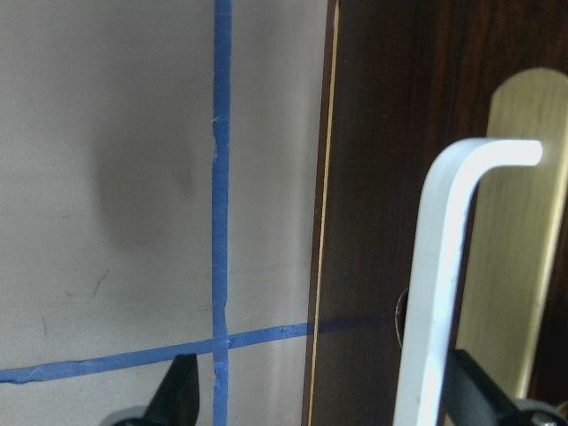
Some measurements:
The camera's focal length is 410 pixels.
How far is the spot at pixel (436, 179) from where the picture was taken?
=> Estimated at 11.8 cm.
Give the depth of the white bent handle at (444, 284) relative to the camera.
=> 11.9 cm, roughly.
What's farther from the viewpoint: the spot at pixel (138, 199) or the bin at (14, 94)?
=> I can't tell, because I don't see any bin.
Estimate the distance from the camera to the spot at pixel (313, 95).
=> Roughly 26.3 cm.
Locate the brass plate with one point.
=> (524, 240)
